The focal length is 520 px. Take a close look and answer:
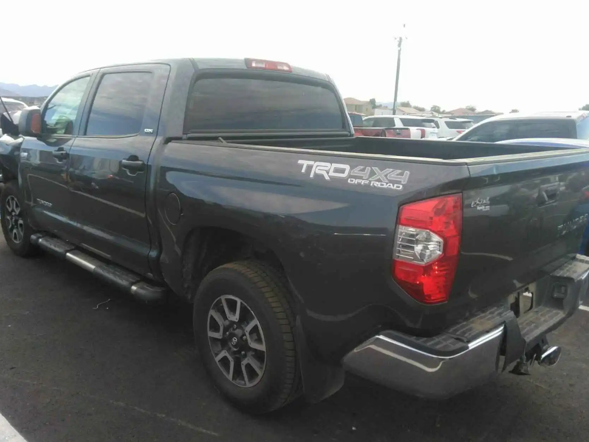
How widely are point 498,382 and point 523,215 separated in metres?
1.50

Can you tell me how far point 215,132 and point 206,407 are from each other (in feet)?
5.82

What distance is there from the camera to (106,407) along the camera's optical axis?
3064 millimetres

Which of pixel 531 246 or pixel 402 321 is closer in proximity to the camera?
pixel 402 321

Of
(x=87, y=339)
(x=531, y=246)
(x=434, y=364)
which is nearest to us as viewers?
(x=434, y=364)

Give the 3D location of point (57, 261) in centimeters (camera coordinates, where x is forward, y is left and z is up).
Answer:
(575, 264, -45)

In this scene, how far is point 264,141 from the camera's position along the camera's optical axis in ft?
12.4

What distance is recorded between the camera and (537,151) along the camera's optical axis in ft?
9.96

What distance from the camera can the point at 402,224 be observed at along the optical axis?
84.4 inches

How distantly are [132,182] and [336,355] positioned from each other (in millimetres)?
1877

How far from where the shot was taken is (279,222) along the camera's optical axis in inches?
101

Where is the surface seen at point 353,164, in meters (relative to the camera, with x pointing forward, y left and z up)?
(2.34, -0.26, 0.25)

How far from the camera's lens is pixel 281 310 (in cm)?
268

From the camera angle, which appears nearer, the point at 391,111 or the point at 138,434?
the point at 138,434

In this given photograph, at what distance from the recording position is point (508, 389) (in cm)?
336

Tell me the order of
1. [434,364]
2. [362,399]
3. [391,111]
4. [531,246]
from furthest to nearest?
1. [391,111]
2. [362,399]
3. [531,246]
4. [434,364]

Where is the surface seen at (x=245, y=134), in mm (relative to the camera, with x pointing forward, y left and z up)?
(3671, 347, 606)

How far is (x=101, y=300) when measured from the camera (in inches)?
184

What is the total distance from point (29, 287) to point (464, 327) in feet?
13.8

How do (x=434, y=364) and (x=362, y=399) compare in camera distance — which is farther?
(x=362, y=399)

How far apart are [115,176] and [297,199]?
1.73 meters

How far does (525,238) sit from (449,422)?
1.20m

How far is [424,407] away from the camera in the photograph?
316cm
